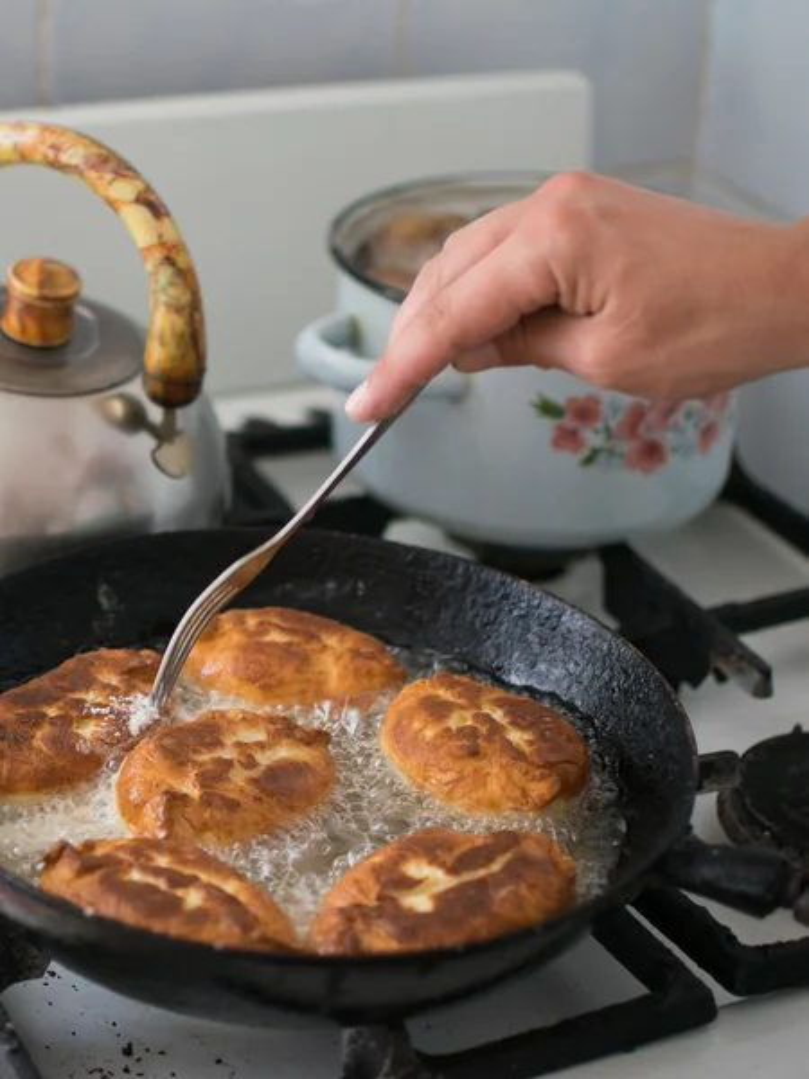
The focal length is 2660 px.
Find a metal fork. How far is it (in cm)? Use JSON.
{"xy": [252, 567], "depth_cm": 106.1}
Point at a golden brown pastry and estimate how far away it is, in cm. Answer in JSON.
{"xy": [444, 892], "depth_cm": 92.8}
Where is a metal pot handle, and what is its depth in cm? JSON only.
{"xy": [351, 367], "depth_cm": 119.2}
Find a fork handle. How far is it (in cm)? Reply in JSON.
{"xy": [342, 472], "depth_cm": 102.8}
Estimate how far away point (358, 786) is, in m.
1.022
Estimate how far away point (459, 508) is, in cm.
123.6
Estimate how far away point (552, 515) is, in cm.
123.3
